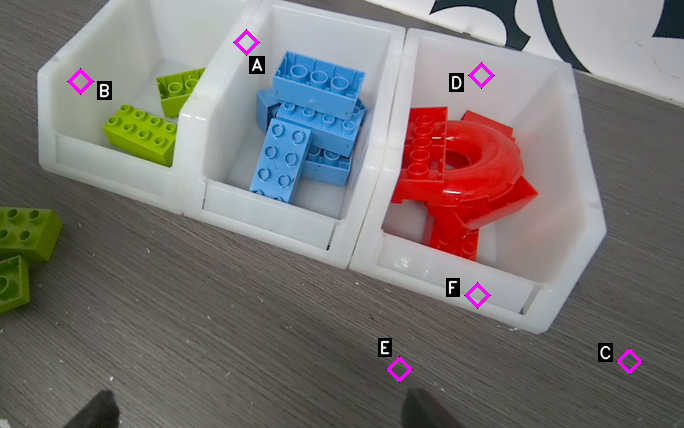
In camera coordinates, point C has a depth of 10.8 inches.
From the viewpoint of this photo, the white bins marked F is 9.1 inches away.
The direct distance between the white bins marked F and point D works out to 6.5 inches.
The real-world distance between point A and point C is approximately 13.1 inches.
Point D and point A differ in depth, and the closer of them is point A.
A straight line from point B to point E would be 11.9 inches long.
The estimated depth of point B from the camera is 8.9 inches.
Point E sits 9.2 inches from the camera.
